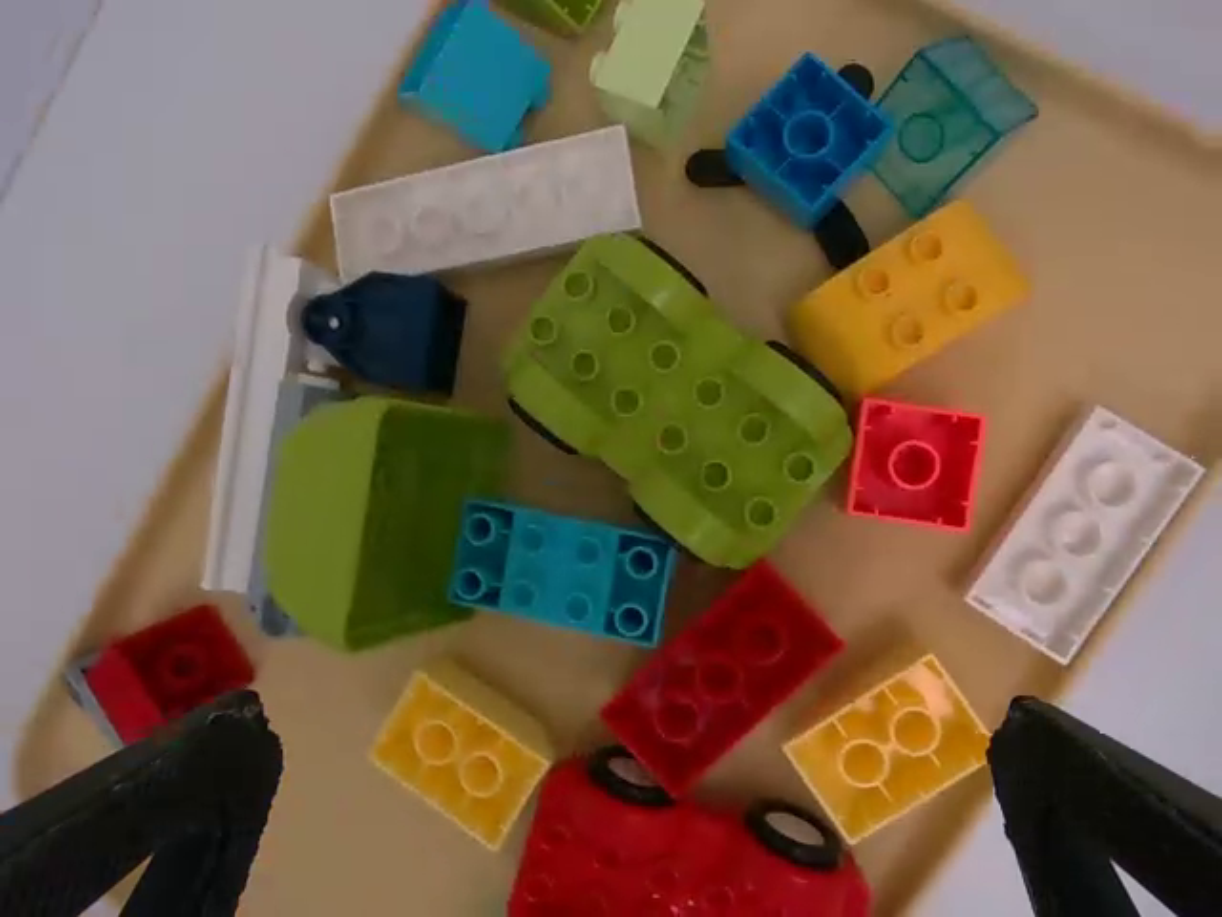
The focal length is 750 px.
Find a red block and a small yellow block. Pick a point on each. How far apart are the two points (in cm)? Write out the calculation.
Red block: pixel (757, 644), depth: about 20.5 cm
Small yellow block: pixel (909, 736), depth: about 19.9 cm
Difference across the image: about 4.6 cm
Depth difference = 20.5 - 19.9 = 0.6 cm
Distance = sqrt(difference across the image^2 + depth difference^2) = sqrt(4.6^2 + 0.6^2) = 4.6 cm
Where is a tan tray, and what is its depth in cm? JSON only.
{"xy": [1104, 205], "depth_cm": 21.1}
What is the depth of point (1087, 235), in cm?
21.2
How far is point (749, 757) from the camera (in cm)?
22.5
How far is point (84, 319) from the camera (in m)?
0.271
